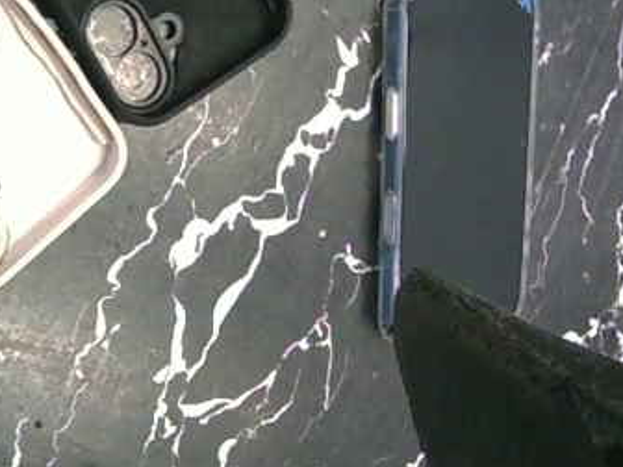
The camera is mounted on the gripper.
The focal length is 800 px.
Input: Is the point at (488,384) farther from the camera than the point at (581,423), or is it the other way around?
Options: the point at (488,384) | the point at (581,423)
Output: the point at (488,384)
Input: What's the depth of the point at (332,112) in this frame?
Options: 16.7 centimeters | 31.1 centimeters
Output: 31.1 centimeters
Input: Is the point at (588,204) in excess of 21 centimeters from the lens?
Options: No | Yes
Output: Yes
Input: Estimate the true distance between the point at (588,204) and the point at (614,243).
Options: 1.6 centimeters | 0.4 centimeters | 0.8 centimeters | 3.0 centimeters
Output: 3.0 centimeters
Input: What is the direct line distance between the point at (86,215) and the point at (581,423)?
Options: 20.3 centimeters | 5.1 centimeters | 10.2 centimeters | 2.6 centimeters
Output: 20.3 centimeters
